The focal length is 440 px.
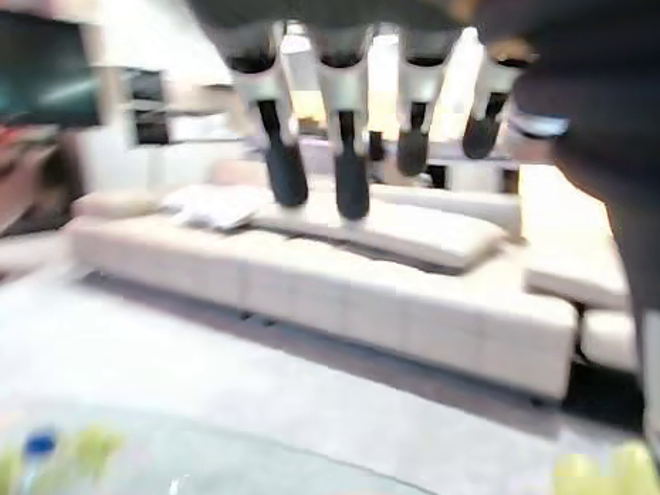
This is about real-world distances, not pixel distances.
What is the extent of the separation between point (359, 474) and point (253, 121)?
0.72m

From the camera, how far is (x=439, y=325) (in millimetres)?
1616

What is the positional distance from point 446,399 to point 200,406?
848 mm

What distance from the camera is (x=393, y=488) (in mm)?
648

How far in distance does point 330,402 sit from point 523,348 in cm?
69.5

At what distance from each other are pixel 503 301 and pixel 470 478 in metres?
0.59

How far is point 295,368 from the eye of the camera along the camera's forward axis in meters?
1.76

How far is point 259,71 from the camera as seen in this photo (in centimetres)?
10.6

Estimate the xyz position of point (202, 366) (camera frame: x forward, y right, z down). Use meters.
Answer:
(1.779, -0.491, 0.462)

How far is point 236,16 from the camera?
0.08 metres

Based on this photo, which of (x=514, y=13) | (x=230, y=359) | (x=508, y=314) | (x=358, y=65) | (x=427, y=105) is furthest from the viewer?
(x=230, y=359)

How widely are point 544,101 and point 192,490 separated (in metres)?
0.79

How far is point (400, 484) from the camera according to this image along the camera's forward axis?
65.6 cm

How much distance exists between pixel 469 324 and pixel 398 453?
516 millimetres

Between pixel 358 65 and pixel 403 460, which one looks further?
pixel 403 460

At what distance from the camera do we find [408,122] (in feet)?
0.48

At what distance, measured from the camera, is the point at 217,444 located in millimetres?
813

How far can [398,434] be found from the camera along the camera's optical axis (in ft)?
4.50

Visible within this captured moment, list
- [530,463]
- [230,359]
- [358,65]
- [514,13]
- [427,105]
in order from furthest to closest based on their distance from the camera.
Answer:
1. [230,359]
2. [530,463]
3. [427,105]
4. [358,65]
5. [514,13]

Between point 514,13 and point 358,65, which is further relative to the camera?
point 358,65

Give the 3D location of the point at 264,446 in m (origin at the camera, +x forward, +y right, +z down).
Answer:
(0.803, -0.115, 0.355)

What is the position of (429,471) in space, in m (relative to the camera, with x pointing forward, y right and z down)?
(1.222, 0.281, 0.637)

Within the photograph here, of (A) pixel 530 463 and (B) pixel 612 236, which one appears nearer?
(B) pixel 612 236
